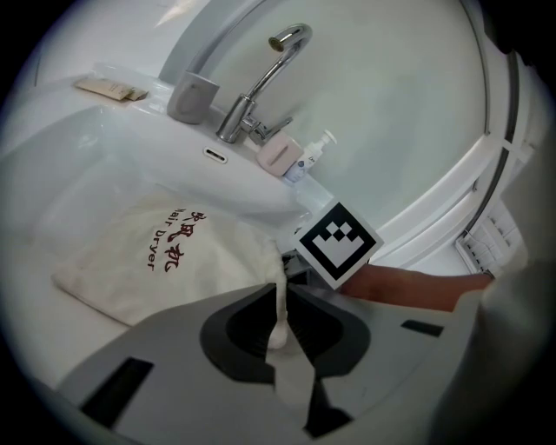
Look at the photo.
<question>I want to know how far point x=195, y=174 is from point x=294, y=130. Measure in m. Round it.</question>
<answer>Roughly 0.39 meters</answer>
<question>How far does point x=195, y=174 lie from the point of view of this shot? Measure in m. Round it.</question>
<answer>Roughly 0.25 meters</answer>
<question>Need the closer of point x=198, y=111 and point x=336, y=148 to the camera.</question>
<answer>Point x=198, y=111</answer>
<question>What's the distance from my viewpoint to point x=290, y=158? Measure in m. Round it.</question>
<answer>Roughly 0.29 meters</answer>
<question>Please identify which of point x=287, y=293 and point x=294, y=130 is nearest the camera.</question>
<answer>Point x=287, y=293</answer>
<question>Let me know the depth of point x=336, y=267. Measure in m. Round it.</question>
<answer>Roughly 0.11 meters</answer>
<question>how far is it point x=198, y=111 to point x=290, y=158
Measure in m. Round it.</question>
<answer>Roughly 0.23 meters</answer>
